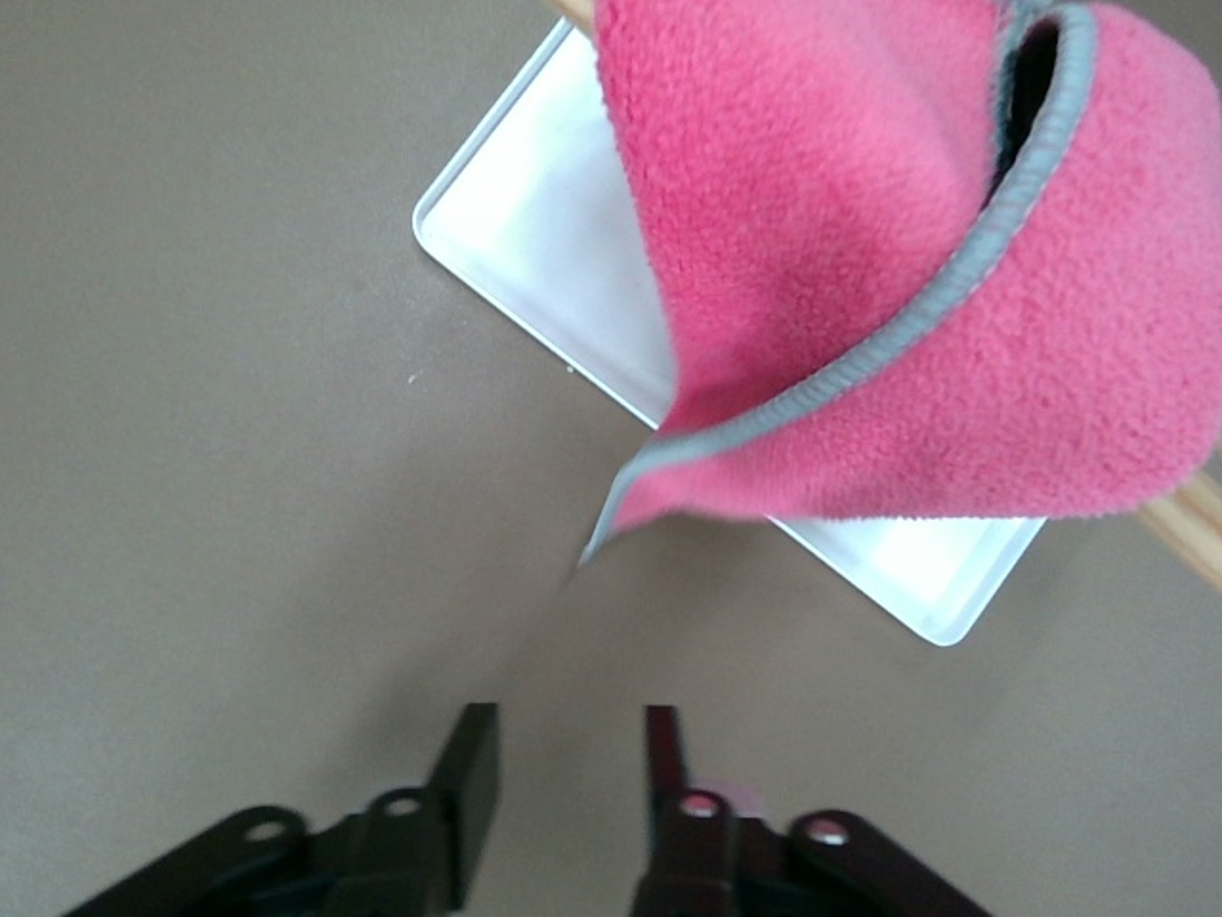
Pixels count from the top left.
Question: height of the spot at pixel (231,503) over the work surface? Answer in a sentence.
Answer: It's 0 millimetres up.

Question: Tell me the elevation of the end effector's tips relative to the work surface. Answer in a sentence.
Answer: The drop is 83 millimetres.

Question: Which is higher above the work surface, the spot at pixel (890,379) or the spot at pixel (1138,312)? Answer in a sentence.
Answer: It's the spot at pixel (1138,312).

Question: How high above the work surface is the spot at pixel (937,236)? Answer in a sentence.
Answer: Its height is 135 millimetres.

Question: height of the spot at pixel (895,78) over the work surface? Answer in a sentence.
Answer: It's 134 millimetres up.

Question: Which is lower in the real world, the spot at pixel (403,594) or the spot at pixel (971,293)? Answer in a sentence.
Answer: The spot at pixel (403,594) is lower.

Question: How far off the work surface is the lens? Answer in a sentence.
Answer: It's 242 millimetres up.

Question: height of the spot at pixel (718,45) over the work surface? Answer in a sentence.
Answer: It's 133 millimetres up.

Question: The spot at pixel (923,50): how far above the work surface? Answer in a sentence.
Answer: Its height is 131 millimetres.

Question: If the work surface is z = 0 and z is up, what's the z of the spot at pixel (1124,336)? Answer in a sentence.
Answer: It's 139 millimetres up.

